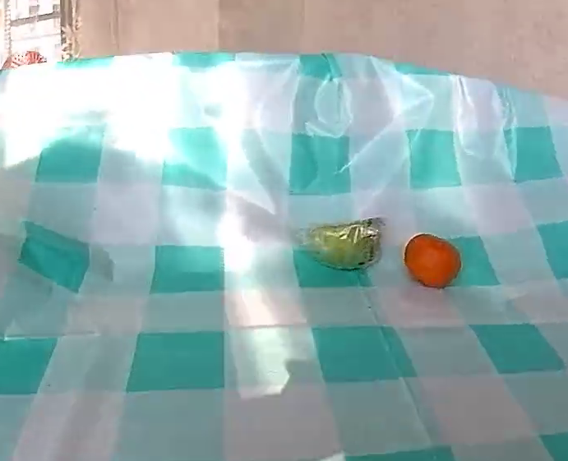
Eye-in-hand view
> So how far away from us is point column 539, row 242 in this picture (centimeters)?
41.6cm.
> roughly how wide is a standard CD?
A standard CD is 12 cm across.
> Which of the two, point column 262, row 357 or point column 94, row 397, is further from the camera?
Point column 262, row 357.
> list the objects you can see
Orange fruit, green item in clear wrap, checked tablecloth
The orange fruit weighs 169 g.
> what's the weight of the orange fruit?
The orange fruit weighs 169 g.
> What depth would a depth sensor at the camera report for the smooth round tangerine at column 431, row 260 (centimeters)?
37.4cm.
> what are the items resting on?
A green and white checked cover
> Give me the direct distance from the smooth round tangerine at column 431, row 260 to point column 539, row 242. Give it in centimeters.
12.5cm.
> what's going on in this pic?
A round orange fruit sits next to a small green item in clear plastic wrap, with bright light falling across part of the scene.
